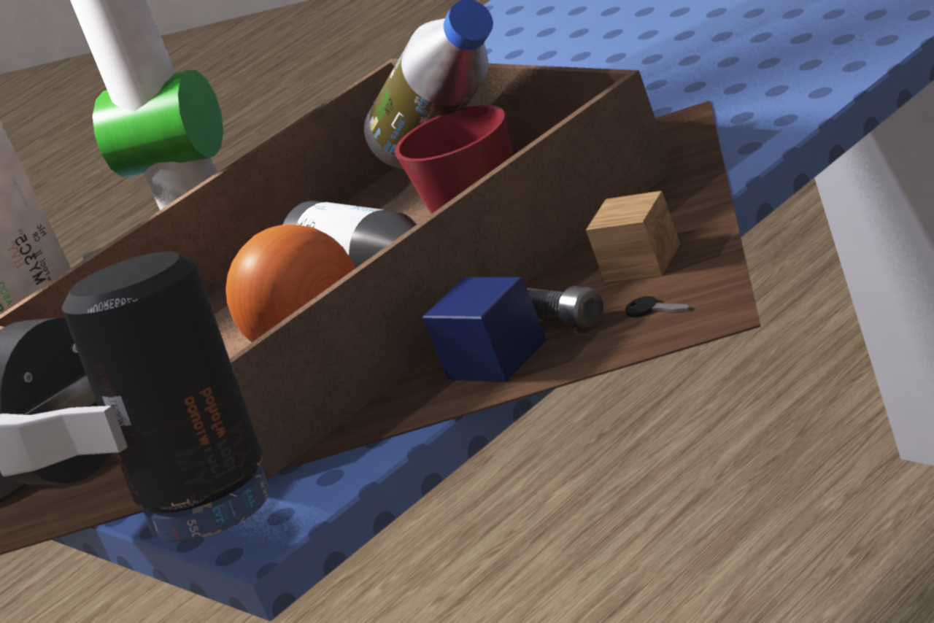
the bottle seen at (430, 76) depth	1.44 meters
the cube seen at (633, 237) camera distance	1.32 meters
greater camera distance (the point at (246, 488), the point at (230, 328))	The point at (230, 328)
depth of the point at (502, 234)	1.37 meters
